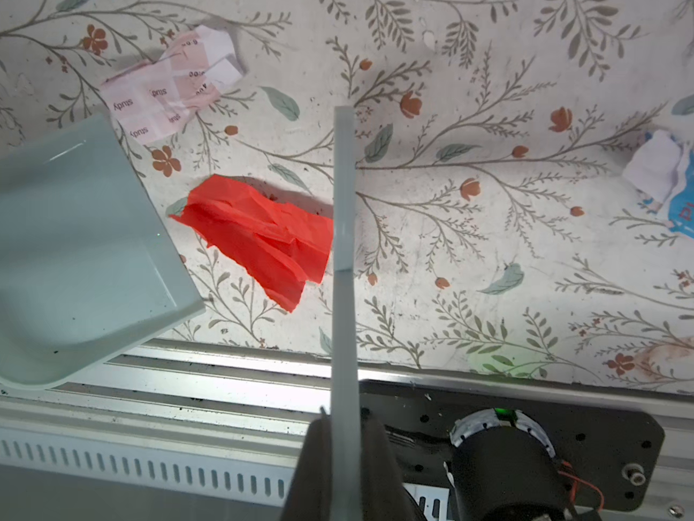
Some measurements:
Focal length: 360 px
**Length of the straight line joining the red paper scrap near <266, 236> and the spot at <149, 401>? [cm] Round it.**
17 cm

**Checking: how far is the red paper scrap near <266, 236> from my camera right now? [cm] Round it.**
23 cm

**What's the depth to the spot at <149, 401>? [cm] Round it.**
29 cm

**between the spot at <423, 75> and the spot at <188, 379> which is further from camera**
The spot at <188, 379>

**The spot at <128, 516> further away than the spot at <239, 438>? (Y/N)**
Y

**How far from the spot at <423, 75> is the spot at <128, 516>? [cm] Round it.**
41 cm

